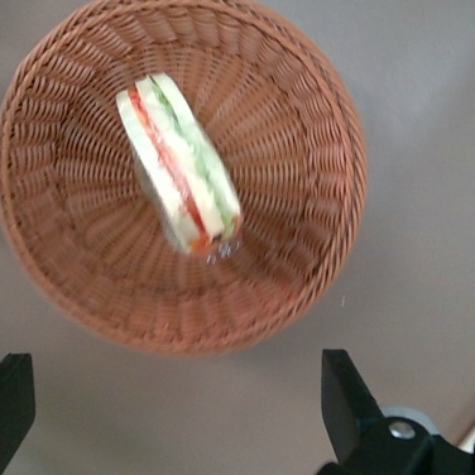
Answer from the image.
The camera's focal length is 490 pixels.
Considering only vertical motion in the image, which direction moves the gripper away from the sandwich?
down
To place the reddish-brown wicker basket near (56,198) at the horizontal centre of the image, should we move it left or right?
right
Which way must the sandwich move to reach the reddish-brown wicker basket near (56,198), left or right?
left
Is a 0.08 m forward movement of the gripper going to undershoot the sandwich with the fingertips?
Yes
